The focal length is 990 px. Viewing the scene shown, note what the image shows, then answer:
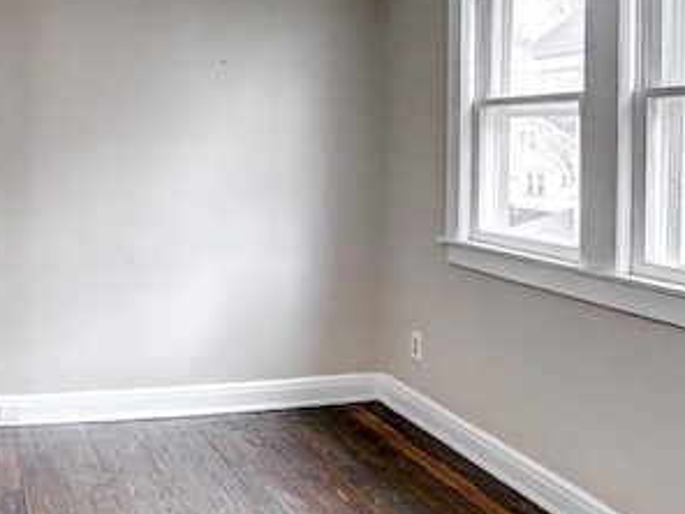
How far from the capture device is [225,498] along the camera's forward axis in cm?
376

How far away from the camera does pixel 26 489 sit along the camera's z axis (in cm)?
375

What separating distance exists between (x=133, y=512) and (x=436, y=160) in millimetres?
2127

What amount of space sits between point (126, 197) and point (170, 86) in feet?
1.92

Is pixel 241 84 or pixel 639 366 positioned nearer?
pixel 639 366

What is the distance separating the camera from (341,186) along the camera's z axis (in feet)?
16.8

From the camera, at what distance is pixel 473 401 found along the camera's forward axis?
14.3 feet

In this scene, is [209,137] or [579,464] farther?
[209,137]

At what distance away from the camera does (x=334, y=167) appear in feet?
16.7

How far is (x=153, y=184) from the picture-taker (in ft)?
15.7

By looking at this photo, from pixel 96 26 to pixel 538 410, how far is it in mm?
2651

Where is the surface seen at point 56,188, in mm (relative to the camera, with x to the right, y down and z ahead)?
(-1367, -328, 4619)

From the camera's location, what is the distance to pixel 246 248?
497 centimetres

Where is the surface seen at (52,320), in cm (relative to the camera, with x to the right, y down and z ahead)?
(-140, 31, 466)

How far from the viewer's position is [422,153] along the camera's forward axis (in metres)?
4.80

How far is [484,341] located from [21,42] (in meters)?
2.51

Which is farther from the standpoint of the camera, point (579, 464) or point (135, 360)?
point (135, 360)

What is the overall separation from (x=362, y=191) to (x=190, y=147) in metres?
0.93

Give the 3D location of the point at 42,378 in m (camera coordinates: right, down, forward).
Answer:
(-1.45, 0.59, 4.66)

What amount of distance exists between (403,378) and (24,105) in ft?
7.50

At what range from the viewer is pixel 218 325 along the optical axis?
495 centimetres
